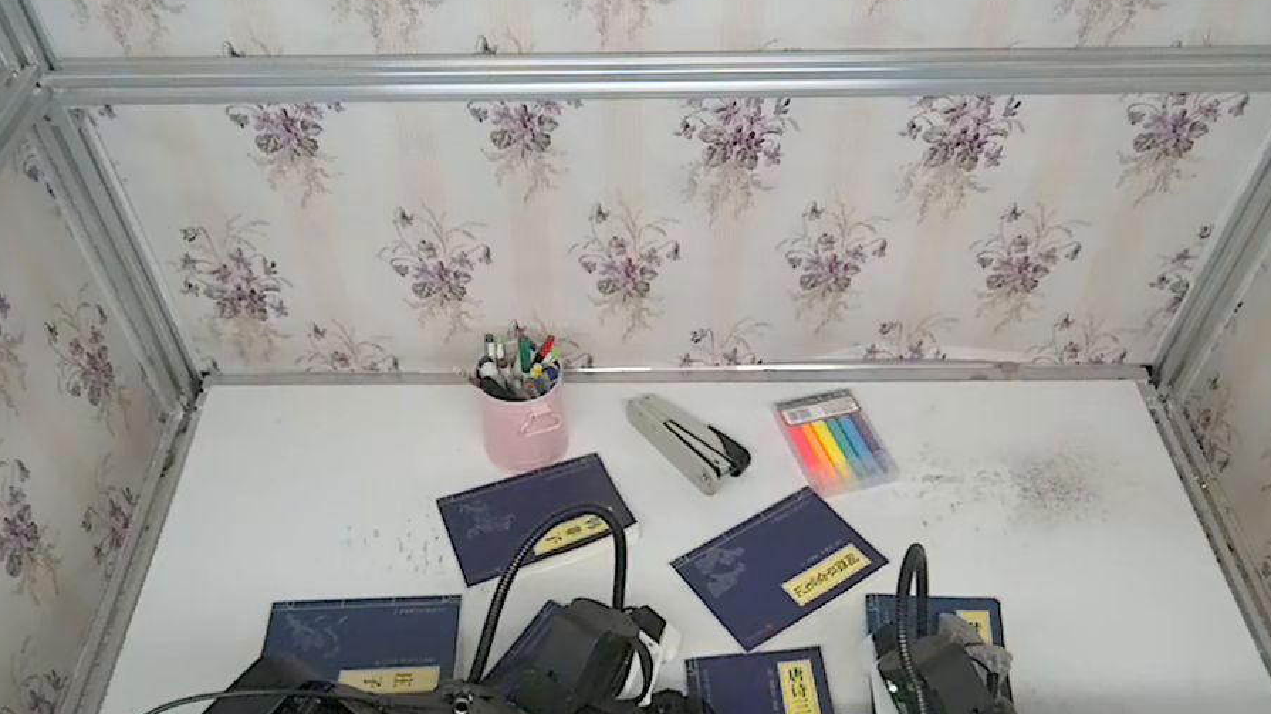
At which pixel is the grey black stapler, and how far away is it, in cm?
(695, 450), 113.5 cm
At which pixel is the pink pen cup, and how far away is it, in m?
(521, 435), 1.080 m
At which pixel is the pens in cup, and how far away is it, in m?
(513, 368), 1.094 m
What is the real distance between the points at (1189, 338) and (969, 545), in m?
0.39
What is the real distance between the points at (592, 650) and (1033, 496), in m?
0.61
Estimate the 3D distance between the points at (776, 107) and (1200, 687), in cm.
70.0
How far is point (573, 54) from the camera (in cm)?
98.2
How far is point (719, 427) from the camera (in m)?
1.17
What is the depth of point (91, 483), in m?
1.10
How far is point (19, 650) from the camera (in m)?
0.97
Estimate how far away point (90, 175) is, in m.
1.02
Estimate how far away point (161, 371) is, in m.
1.22
